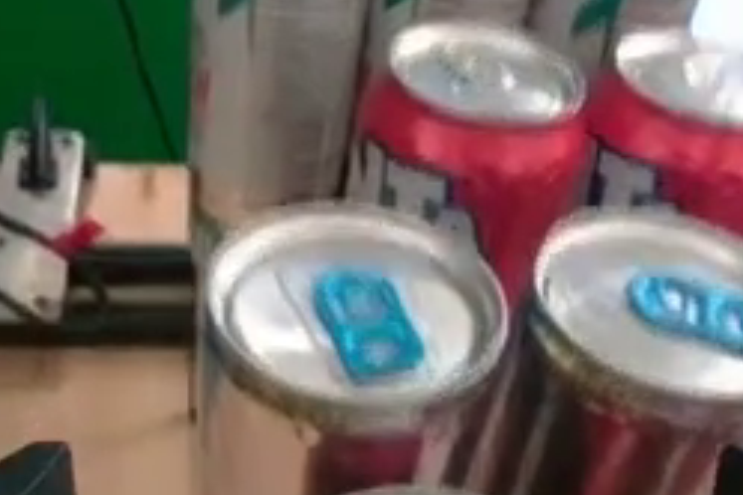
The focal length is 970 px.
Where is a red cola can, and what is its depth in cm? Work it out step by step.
Location: (469, 132)
Opposite edges: (374, 77), (578, 201)
Apparent span = √((578 − 374)² + (201 − 77)²) = 239 px
True span ≈ 6.4 cm
Depth = focal length × true span ÷ apparent span = 970 × 6.4 ÷ 239 = 26.0 cm
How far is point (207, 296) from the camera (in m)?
0.164
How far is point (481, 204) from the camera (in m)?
0.252
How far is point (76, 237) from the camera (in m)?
0.580
